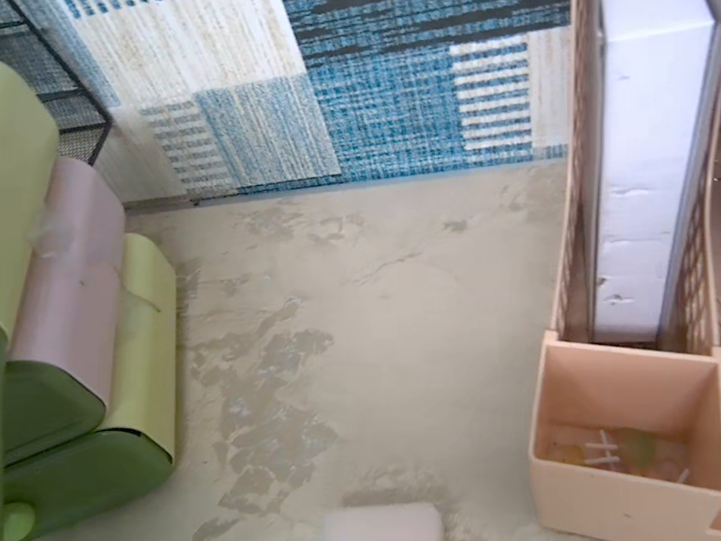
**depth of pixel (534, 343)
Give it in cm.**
Depth: 38.2 centimeters.

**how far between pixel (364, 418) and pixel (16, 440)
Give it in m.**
0.214 meters or so.

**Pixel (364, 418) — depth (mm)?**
Pixel (364, 418) sits about 386 millimeters away.

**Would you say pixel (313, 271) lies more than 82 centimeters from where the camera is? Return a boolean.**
false

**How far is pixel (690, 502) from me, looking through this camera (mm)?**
Approximately 217 millimeters.

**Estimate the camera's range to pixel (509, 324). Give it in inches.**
Its depth is about 15.7 inches.

